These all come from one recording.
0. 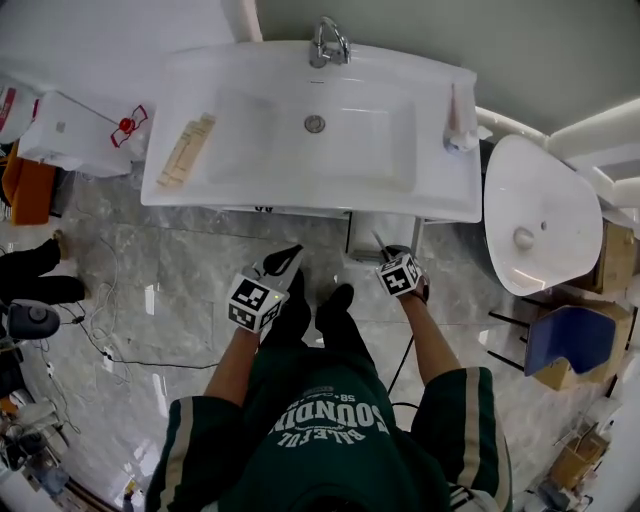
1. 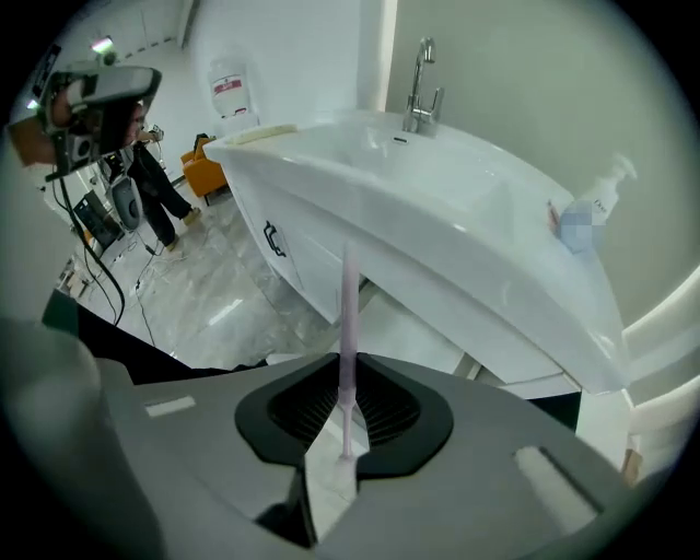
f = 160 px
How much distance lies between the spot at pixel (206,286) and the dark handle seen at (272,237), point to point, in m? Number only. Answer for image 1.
0.901

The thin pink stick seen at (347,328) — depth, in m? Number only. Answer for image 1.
0.113

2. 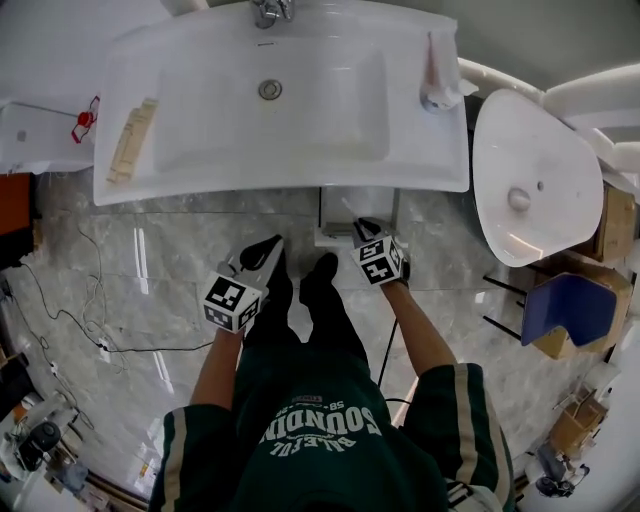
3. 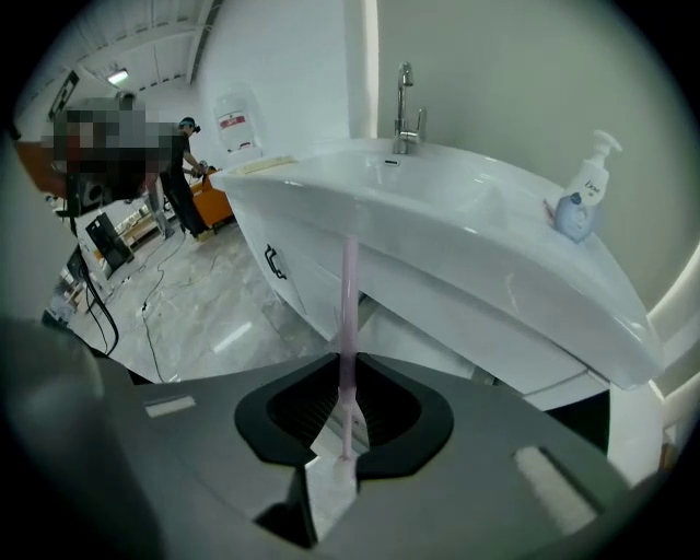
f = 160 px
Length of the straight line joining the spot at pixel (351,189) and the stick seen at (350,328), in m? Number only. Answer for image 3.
0.116

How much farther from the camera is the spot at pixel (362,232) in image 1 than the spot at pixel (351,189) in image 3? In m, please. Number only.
0.060

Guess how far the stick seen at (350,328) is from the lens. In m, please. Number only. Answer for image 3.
0.110

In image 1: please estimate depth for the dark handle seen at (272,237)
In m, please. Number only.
0.466

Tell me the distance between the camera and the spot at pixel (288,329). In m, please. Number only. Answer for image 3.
0.846

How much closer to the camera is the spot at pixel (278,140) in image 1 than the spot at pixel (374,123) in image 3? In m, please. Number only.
0.197

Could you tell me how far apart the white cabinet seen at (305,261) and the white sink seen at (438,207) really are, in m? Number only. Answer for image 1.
0.353

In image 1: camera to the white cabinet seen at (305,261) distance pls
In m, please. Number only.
0.413

